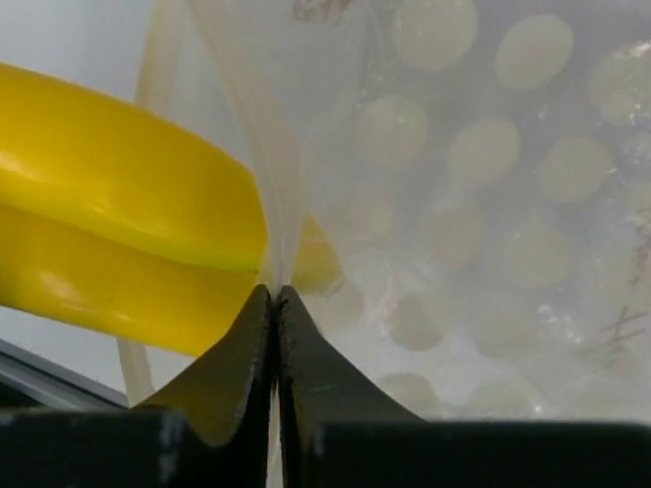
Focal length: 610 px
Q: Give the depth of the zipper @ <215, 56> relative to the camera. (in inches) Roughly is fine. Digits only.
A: 15
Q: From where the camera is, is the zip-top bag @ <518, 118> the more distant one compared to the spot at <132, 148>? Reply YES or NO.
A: YES
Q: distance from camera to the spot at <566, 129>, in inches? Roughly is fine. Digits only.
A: 13
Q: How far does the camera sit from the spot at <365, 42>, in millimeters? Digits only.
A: 358
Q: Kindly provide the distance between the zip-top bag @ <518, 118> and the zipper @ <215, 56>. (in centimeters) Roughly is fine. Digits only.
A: 19
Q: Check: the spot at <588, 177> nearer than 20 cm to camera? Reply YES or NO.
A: NO
